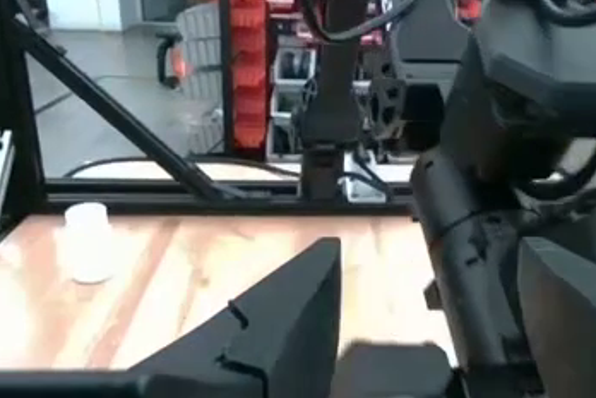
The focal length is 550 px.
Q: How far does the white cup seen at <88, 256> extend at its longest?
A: 3.1 inches
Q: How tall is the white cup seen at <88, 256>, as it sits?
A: 2.7 inches
